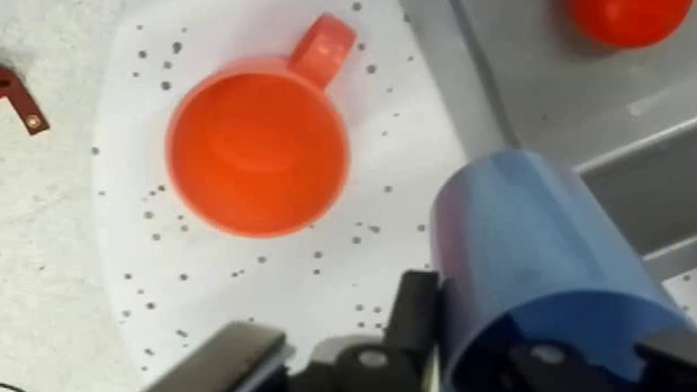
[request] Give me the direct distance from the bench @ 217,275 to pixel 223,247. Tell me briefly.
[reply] About 0.5 inches apart.
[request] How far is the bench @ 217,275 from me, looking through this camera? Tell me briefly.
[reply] The depth is 12.7 inches.
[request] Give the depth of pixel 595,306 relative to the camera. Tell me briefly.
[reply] The depth is 5.1 inches.
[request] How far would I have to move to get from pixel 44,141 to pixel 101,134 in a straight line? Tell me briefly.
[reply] My estimate is 24.2 inches.
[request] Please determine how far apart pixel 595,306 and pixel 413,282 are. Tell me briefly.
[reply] That's roughly 1.6 inches.
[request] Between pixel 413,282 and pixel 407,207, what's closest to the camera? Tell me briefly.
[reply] That would be pixel 413,282.
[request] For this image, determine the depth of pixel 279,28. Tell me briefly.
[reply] About 11.1 inches.
